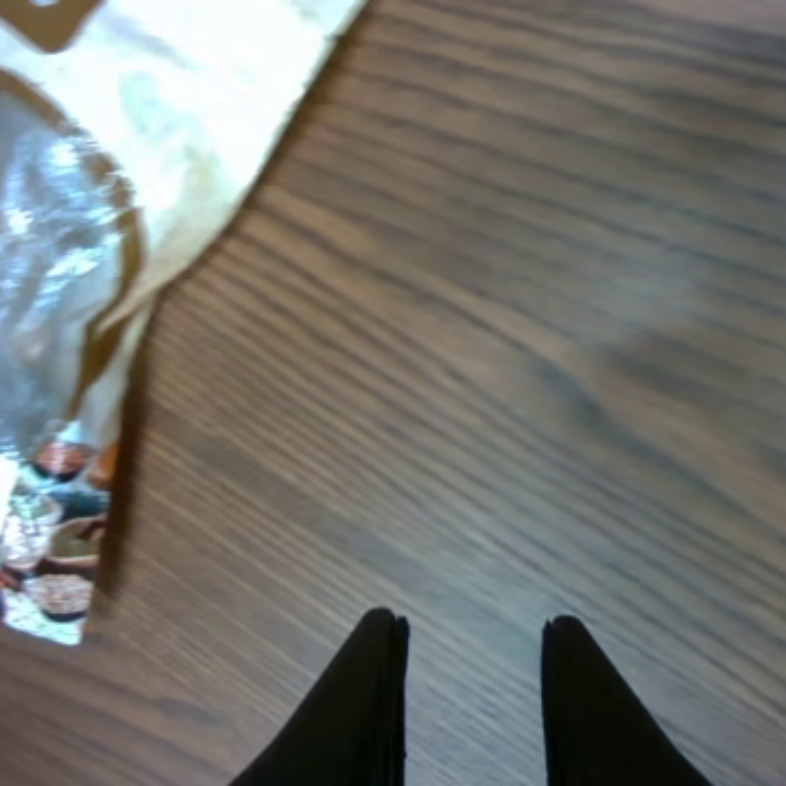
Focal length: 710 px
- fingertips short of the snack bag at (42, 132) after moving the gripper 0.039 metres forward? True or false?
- True.
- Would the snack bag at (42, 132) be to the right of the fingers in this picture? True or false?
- False.
